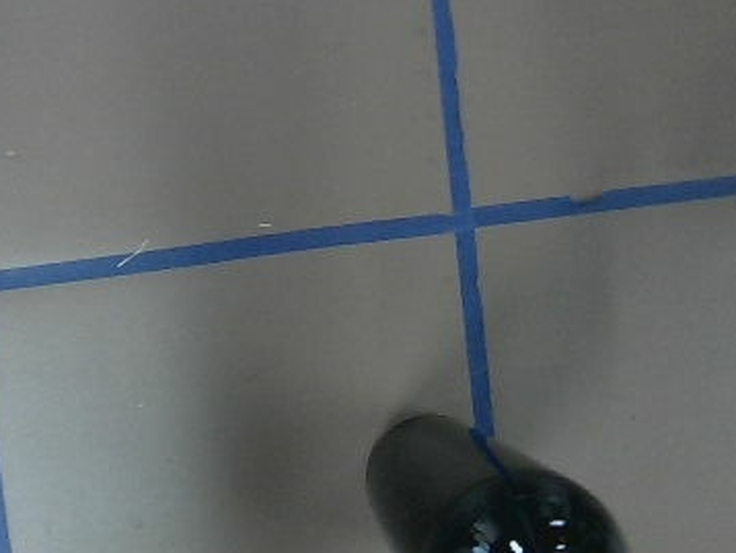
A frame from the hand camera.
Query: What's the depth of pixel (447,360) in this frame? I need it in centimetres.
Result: Roughly 47.0 cm
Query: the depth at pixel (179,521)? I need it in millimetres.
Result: Roughly 452 mm
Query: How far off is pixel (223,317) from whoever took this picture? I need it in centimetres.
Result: Roughly 45.3 cm
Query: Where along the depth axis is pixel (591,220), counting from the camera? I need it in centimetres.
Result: Roughly 48.0 cm
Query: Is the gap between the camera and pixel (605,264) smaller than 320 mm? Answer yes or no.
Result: No
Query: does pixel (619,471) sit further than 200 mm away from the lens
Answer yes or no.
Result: Yes
